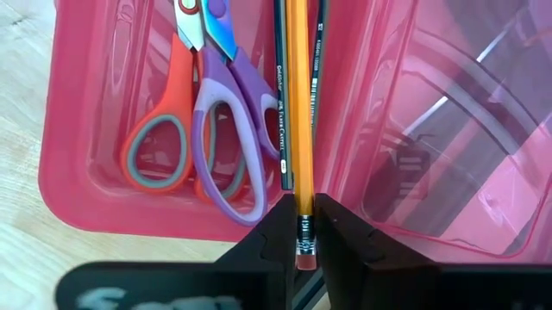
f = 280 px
(1) How much farther than the spot at column 202, row 82 is the spot at column 511, row 62 from the camera in centimetres? Digits only.
Solution: 8.2
(2) How far from the spot at column 522, row 169 is the red-handled scissors near column 162, row 129 in centimetres? Digits only.
Solution: 32.2
(3) which is deeper the spot at column 206, row 220 or the red-handled scissors near column 162, row 129
Solution: spot at column 206, row 220
